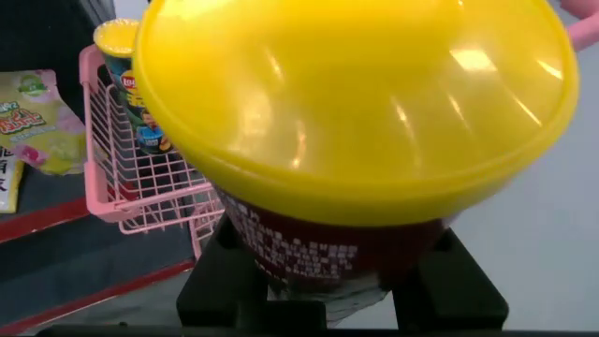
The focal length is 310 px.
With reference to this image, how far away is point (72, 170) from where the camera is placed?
603 millimetres

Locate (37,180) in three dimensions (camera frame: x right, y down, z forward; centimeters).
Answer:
(-51.0, 1.6, 60.2)

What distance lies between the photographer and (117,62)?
0.364 m

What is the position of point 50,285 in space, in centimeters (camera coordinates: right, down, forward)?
(-71.3, 32.7, 88.8)

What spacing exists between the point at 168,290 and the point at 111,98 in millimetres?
702

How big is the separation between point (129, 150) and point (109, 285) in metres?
0.601

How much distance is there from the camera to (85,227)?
37.75 inches

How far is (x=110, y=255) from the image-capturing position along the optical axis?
3.053 ft

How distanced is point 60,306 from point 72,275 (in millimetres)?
82

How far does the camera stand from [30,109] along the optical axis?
49.9 cm

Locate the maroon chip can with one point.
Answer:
(356, 111)

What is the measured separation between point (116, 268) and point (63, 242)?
0.189 meters

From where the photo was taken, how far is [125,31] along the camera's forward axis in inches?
14.69

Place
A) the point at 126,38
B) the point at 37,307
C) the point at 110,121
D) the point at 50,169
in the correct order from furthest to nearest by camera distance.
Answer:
the point at 37,307 → the point at 50,169 → the point at 110,121 → the point at 126,38

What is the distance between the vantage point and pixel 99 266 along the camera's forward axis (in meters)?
0.916

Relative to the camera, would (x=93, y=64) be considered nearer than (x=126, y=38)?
No

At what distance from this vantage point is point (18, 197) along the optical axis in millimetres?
585

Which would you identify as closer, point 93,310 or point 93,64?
point 93,64
